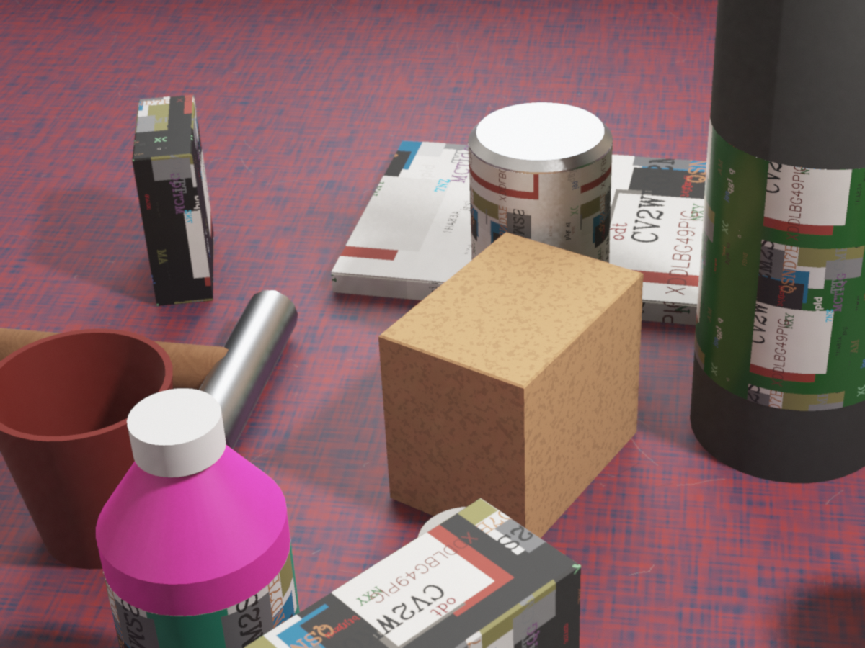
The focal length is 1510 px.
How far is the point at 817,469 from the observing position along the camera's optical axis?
65.6cm

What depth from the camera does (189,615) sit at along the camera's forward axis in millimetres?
489

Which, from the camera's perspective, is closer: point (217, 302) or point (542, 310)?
point (542, 310)

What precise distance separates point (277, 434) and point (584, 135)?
199 mm

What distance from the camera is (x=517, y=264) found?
0.656 meters

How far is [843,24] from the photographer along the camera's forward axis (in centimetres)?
54.3

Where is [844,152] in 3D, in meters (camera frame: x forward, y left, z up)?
(0.571, -0.156, 0.065)

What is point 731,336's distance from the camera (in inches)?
25.10

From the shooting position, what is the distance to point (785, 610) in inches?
23.50

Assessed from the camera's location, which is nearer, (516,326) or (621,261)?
(516,326)

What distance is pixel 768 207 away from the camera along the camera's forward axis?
593 millimetres

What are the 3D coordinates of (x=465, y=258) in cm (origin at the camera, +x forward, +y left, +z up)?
(80.7, -1.8, 3.5)

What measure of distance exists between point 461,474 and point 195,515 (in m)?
0.170

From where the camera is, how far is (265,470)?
2.243ft

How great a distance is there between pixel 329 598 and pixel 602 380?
0.299 meters

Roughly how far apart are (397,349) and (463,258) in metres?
0.203

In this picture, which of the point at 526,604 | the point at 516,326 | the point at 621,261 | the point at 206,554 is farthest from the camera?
the point at 621,261
